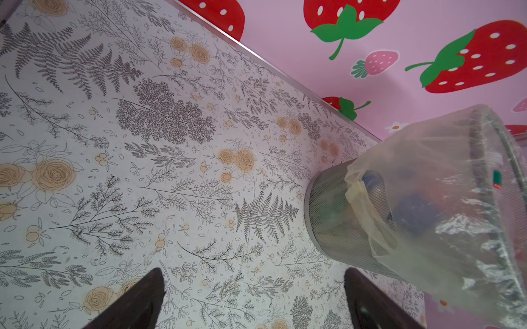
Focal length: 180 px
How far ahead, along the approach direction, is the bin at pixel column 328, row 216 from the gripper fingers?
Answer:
Around 22.1 cm
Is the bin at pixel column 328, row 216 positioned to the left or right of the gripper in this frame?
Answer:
Right
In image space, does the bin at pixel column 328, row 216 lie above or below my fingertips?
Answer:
Above
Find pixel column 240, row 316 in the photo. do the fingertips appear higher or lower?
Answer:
Higher
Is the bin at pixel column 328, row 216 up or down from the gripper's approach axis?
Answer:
Down
